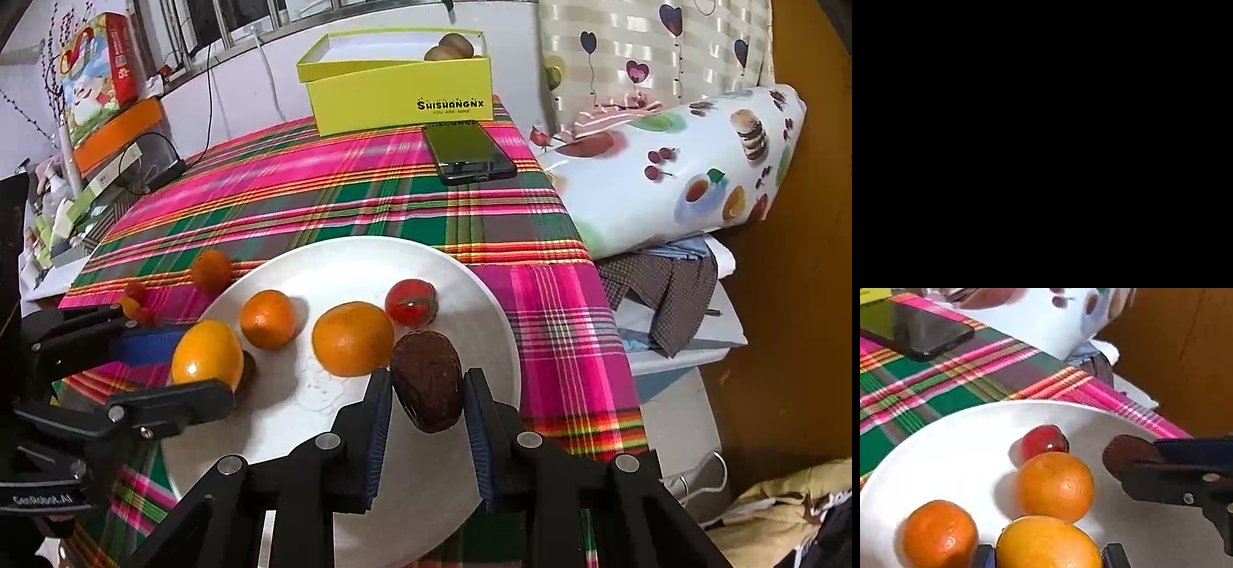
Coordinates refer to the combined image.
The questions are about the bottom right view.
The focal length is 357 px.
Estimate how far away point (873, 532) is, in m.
0.15
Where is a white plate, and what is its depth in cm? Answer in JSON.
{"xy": [910, 473], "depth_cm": 17.8}
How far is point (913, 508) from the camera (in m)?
0.17
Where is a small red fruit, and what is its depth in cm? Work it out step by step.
Position in the image: (1045, 442)
Endpoints: (1017, 448), (1064, 436)
Size in the image = √((1064 - 1017)² + (448 - 436)²) = 49 px
True size ≈ 2.8 cm
Distance from the camera = focal length · true size / size in the image = 357 · 2.8 / 49 = 20.4 cm
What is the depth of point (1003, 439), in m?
0.22
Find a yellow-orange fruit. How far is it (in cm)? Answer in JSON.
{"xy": [1050, 564], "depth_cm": 10.6}
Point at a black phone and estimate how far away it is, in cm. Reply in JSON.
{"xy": [905, 327], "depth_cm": 31.8}
